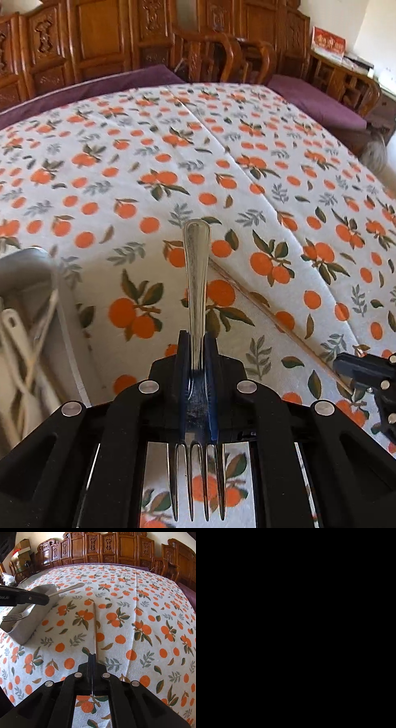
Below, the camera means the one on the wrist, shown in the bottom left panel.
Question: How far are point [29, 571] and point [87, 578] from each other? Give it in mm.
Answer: around 1768 mm

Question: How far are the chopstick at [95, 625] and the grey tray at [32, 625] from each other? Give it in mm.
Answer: around 157 mm

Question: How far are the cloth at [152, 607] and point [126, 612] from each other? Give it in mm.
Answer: around 92 mm

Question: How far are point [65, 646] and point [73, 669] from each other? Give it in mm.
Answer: around 50 mm

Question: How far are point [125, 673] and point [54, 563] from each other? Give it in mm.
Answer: around 1815 mm

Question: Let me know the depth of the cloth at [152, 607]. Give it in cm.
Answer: around 22.8 cm

